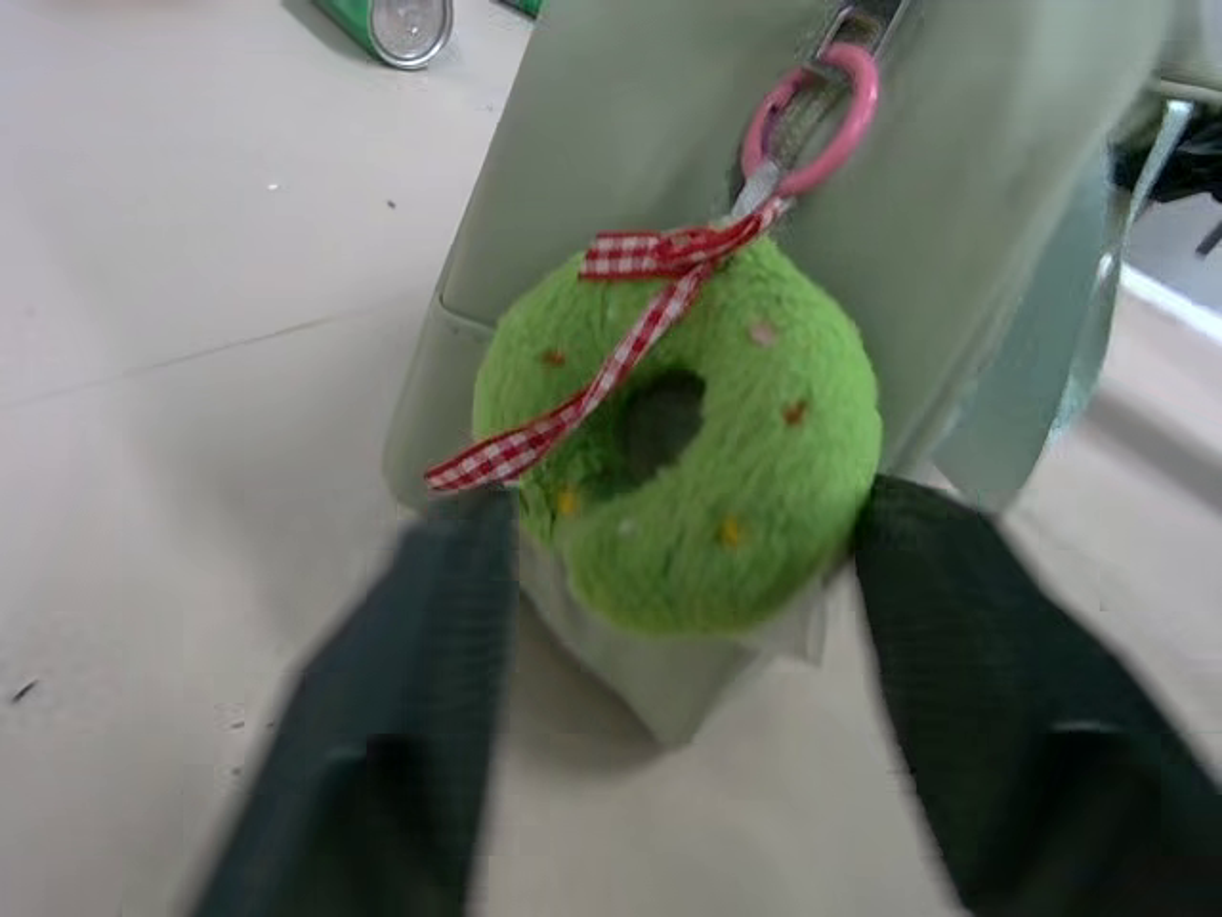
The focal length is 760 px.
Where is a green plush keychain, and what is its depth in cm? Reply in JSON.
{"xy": [680, 447], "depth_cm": 10.6}
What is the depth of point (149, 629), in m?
0.152
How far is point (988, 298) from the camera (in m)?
0.109
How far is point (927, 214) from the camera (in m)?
0.111
